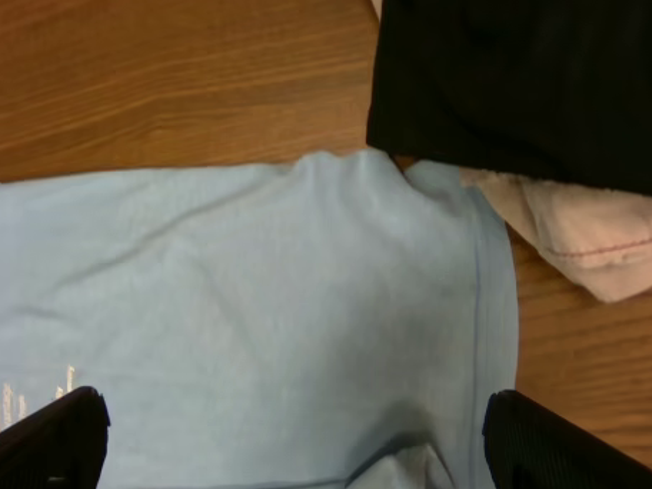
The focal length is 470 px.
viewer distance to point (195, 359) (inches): 11.0
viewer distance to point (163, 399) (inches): 11.1
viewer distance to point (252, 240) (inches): 11.0
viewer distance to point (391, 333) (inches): 10.4
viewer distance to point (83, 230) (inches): 11.6
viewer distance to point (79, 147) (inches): 11.8
